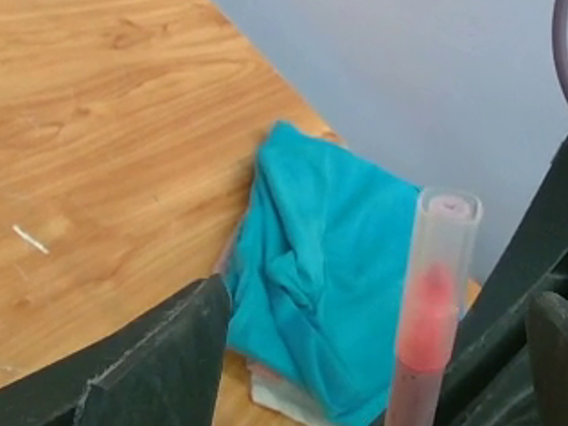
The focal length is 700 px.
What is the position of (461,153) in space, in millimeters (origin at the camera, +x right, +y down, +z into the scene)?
(196, -66, 760)

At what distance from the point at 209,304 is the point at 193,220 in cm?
41.8

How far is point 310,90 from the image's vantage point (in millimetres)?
824

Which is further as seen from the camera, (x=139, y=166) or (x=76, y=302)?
(x=139, y=166)

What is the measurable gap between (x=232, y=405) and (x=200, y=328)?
1.157 feet

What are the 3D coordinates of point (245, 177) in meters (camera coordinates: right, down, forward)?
(-0.032, -0.031, 0.621)

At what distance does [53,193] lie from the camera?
1.610ft

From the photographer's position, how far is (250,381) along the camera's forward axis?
0.482 m

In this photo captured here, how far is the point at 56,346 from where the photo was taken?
1.387ft

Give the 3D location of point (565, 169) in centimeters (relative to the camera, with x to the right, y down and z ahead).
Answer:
(8.5, -1.3, 20.5)

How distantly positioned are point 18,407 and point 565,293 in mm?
155

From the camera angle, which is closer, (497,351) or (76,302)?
(497,351)

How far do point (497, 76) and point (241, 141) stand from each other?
0.277 m

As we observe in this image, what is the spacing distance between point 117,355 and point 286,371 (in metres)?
0.376

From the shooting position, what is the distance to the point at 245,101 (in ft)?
2.273

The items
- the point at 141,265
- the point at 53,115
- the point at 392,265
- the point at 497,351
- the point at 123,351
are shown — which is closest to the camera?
the point at 123,351

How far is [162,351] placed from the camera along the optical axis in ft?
0.360

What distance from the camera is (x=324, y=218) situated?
595mm

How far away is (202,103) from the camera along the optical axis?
2.135ft

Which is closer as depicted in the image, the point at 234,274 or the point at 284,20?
the point at 234,274

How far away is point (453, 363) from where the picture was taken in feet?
0.597

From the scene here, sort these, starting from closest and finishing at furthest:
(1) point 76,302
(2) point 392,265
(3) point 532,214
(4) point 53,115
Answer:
(3) point 532,214 < (1) point 76,302 < (4) point 53,115 < (2) point 392,265

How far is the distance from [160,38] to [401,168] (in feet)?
0.984
